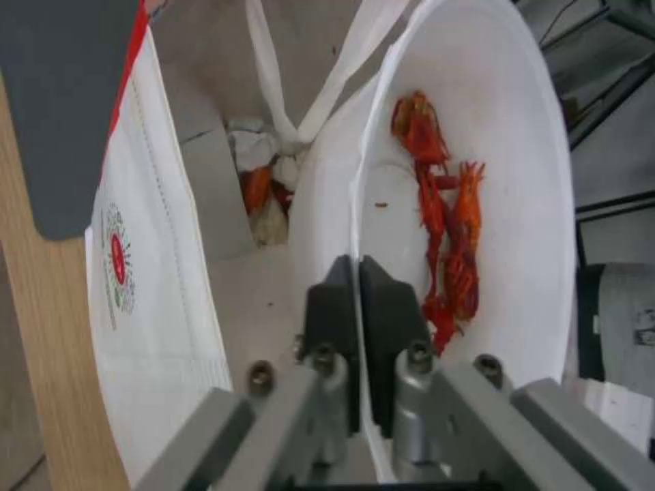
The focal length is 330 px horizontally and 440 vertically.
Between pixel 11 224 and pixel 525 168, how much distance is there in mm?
438

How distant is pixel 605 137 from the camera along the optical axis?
251.5 centimetres

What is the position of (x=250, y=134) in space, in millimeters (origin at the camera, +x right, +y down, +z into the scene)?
(-86, -93, 366)

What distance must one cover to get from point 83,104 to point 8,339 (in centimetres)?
86.1

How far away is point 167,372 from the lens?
15.1 centimetres

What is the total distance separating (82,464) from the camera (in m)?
0.31

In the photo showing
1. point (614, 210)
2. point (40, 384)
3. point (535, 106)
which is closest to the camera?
point (535, 106)

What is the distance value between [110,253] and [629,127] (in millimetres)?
3300

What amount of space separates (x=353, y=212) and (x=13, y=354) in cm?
115.6

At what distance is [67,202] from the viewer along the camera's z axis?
1.070 ft

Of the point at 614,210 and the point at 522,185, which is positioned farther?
the point at 614,210

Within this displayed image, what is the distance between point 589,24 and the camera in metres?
1.44

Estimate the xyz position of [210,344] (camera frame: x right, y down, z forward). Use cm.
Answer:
(-4.4, 2.7, 12.2)

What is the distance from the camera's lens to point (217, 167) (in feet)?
1.19

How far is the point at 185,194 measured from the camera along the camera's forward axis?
0.388 feet

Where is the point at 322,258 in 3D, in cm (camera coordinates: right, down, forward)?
(-0.3, 0.4, 16.1)

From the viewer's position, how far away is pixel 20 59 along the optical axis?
1.042 ft

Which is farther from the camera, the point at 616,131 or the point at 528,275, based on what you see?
the point at 616,131

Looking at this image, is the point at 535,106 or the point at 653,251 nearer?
the point at 535,106

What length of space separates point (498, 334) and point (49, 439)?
1.298 ft

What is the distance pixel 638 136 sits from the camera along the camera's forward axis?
2.38 m

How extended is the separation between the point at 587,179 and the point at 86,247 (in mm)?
3276

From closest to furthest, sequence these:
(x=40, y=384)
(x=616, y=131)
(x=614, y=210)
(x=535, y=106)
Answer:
(x=535, y=106) < (x=40, y=384) < (x=614, y=210) < (x=616, y=131)
